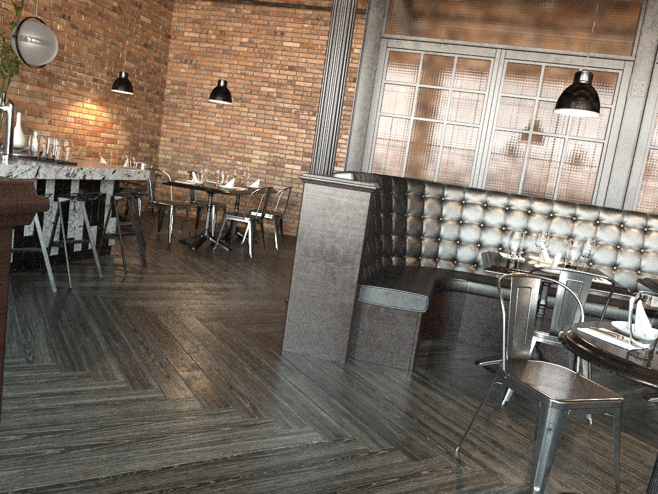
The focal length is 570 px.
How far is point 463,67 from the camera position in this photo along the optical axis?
522cm

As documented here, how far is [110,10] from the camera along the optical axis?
787 centimetres

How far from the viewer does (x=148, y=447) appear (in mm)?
2313

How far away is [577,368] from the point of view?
2609mm

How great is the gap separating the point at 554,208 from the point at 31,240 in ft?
14.3

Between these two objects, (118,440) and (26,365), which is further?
(26,365)

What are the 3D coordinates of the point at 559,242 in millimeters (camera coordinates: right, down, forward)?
(1900, -34, 4700)

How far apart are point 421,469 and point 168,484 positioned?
106cm

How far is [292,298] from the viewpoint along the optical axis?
365 centimetres

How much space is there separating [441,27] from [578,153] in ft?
5.52

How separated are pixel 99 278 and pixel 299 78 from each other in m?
5.25

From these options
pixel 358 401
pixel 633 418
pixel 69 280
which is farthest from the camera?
pixel 69 280

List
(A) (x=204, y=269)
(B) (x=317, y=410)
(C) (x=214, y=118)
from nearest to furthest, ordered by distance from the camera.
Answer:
(B) (x=317, y=410) → (A) (x=204, y=269) → (C) (x=214, y=118)

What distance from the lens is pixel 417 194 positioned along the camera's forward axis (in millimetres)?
4782

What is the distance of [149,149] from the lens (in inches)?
369

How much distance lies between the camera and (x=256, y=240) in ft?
27.0

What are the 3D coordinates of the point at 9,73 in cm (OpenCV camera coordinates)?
(-357, -195, 638)

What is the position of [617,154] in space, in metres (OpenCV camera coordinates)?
(2.52, -0.81, 4.99)

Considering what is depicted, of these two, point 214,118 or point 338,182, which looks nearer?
point 338,182

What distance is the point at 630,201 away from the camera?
4.99 m

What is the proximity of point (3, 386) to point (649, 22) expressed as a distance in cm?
540

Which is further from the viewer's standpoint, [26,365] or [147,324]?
[147,324]

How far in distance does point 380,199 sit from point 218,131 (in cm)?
563
